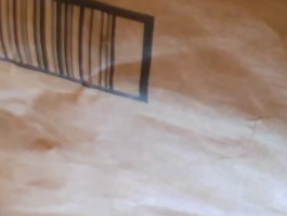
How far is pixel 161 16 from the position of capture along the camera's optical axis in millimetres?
201

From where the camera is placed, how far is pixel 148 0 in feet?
0.656

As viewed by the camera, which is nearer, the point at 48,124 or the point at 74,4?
the point at 74,4

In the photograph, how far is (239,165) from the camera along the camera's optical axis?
0.241 metres

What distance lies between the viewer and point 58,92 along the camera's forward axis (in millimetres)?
243

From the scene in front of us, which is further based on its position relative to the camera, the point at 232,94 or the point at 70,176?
the point at 70,176

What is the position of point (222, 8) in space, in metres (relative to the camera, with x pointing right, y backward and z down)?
(0.023, -0.194, -0.030)

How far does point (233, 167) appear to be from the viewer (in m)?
0.244

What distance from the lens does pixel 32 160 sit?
30.1 cm

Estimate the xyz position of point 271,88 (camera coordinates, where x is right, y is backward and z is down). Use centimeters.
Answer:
(4.0, -20.4, -0.6)

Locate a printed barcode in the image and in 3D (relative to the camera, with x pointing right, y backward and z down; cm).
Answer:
(49,29), at (-3.1, -21.9, -2.6)

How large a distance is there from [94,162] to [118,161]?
0.52 inches

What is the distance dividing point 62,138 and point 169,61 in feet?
0.262

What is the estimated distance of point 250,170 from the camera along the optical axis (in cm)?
24.2

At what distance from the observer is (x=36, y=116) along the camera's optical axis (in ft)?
0.880

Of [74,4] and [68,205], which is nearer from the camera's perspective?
[74,4]

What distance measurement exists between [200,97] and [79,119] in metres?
0.058

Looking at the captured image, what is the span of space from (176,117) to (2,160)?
11.3 centimetres
